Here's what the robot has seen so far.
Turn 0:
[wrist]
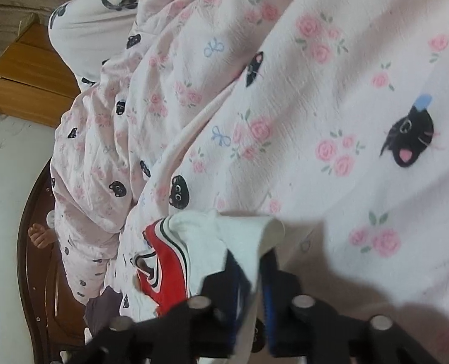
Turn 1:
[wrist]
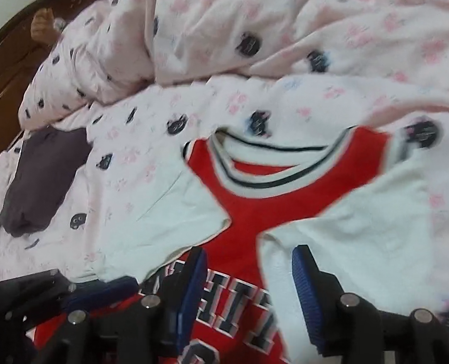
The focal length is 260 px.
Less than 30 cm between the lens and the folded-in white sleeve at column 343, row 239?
Yes.
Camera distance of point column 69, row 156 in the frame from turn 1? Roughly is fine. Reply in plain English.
Approximately 39 cm.
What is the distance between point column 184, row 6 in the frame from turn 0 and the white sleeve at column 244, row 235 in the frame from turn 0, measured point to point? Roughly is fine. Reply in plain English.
My estimate is 27 cm.
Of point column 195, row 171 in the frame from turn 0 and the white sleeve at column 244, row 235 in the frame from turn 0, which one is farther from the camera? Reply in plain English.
Point column 195, row 171 in the frame from turn 0 is further.
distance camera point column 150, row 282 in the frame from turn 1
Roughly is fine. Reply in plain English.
I'd say 19 cm.
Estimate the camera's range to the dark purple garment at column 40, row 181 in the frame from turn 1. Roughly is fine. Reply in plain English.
The camera is 35 cm from the dark purple garment at column 40, row 181 in the frame from turn 1.
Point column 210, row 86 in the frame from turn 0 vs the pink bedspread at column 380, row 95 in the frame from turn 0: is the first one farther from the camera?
Yes.
